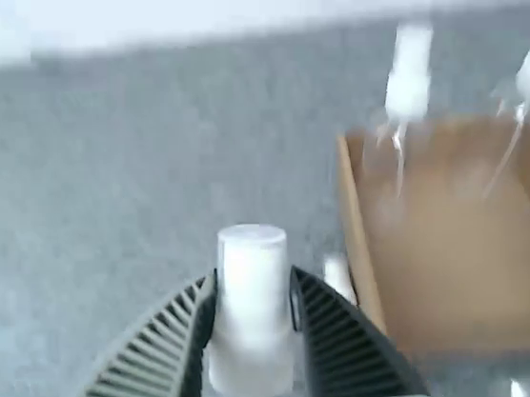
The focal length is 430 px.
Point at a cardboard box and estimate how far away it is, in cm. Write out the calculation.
Location: (472, 271)
Edges: (456, 119), (465, 349)
Apparent size = √((465 − 456)² + (349 − 119)²) = 230 px
Actual size ≈ 18.0 cm
Depth = focal length × actual size / apparent size = 430 × 18.0 / 230 = 33.7 cm
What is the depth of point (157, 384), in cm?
8.8
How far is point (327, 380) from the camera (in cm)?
8.9
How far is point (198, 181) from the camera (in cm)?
39.8
